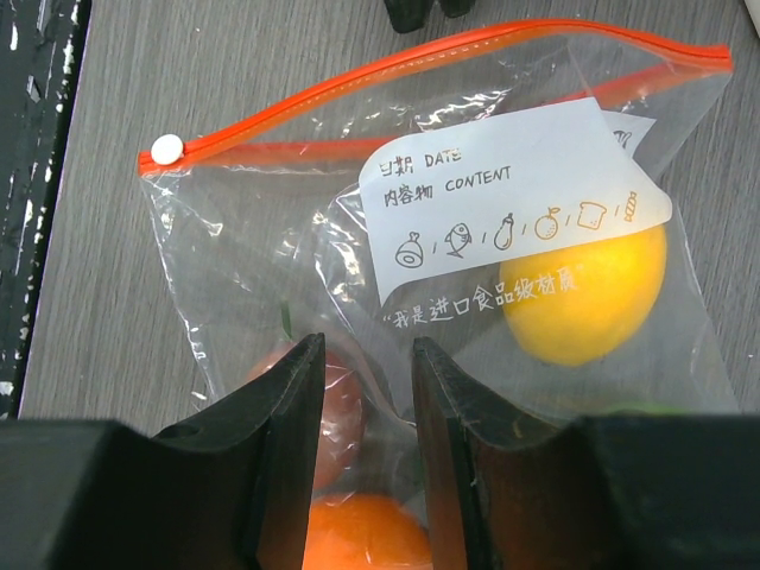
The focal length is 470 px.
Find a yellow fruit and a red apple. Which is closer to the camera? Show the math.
Yellow fruit: pixel (578, 299), depth ≈ 18.3 cm
Red apple: pixel (341, 432), depth ≈ 21.2 cm
Compare the depths: 18.3 < 21.2
Answer: yellow fruit
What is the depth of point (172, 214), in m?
0.246
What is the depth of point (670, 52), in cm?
18.1
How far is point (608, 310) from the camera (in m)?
0.185
